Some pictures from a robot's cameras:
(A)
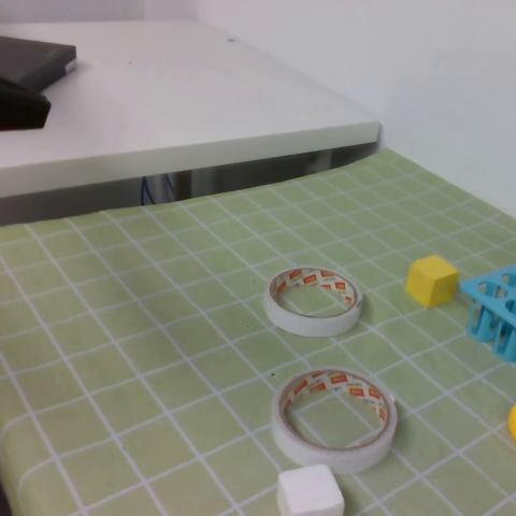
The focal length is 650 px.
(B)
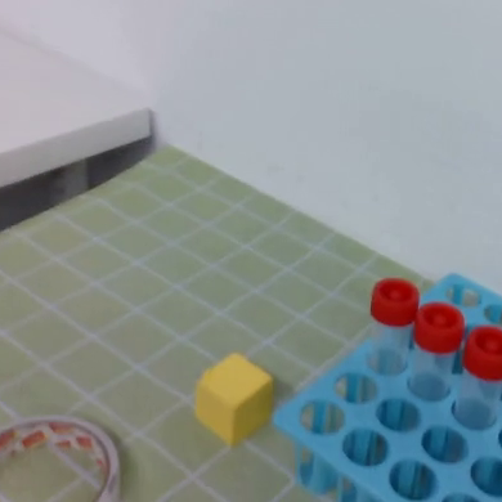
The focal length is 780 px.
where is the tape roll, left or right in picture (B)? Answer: left
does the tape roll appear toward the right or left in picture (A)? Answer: right
